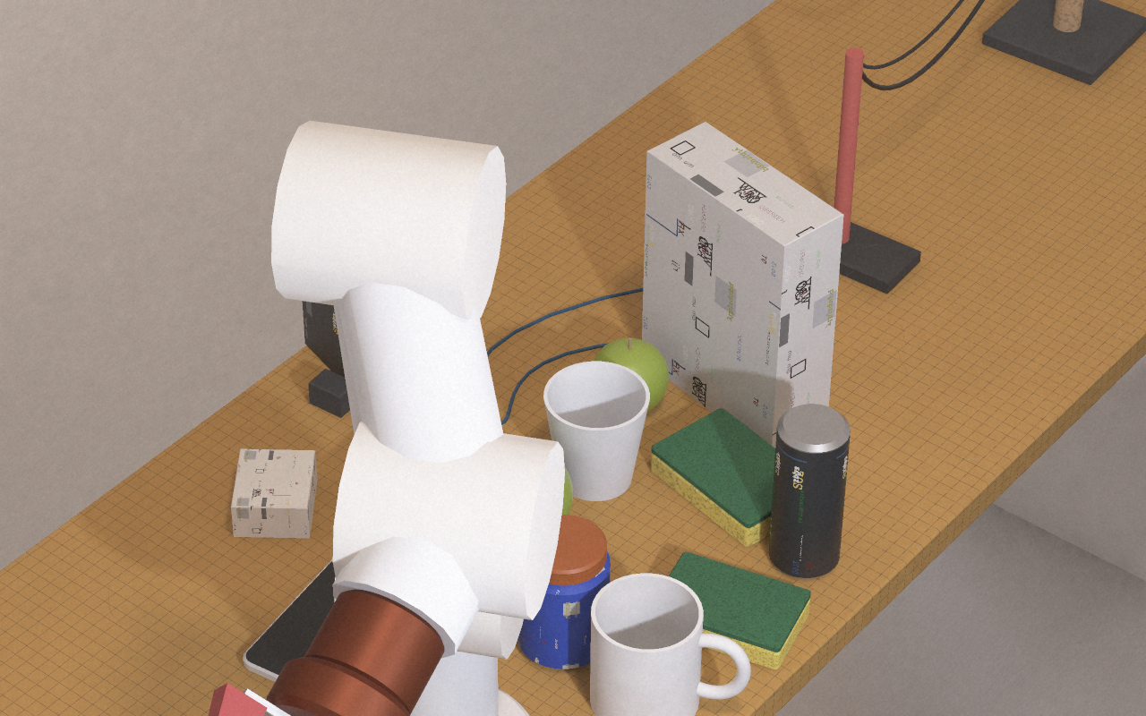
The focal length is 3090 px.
does the block seen at x=329, y=393 exceed 1.1m in distance from the camera
Answer yes or no.
Answer: yes
What's the distance to the sponge seen at x=721, y=473 from the camera position? Tell me briefly.
Answer: Depth: 2.35m.
What's the depth of pixel x=921, y=155 in this frame? Tell me briefly.
Answer: About 2.71m.
Check: the can seen at x=808, y=490 nearer than 4.5m to camera? Answer yes or no.
Answer: yes
Check: pixel x=341, y=462 nearer than 4m to camera? Answer yes or no.
Answer: yes
Tell me how far into the scene pixel x=1063, y=22 sits, measured from the camera. Answer in a sentence.
Answer: I'd say 2.83m.
